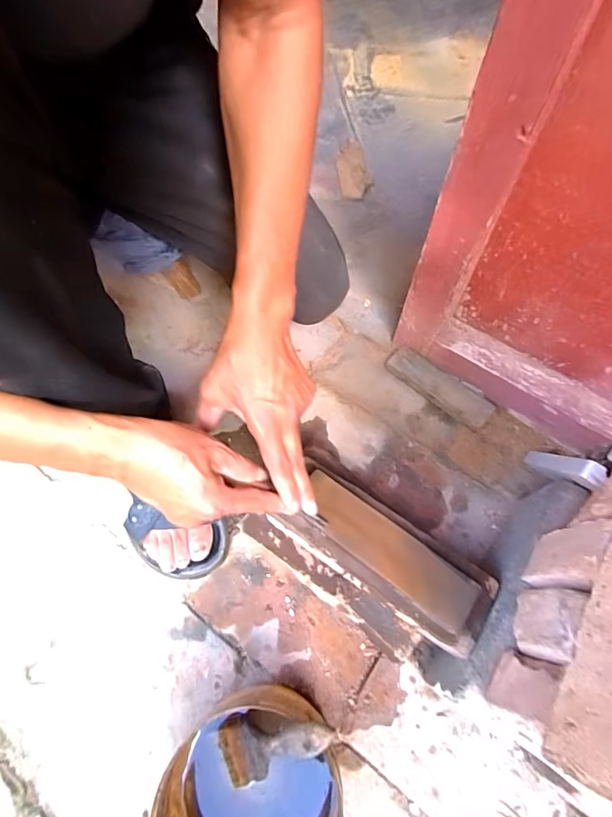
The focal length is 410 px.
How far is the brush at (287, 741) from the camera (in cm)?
36.2
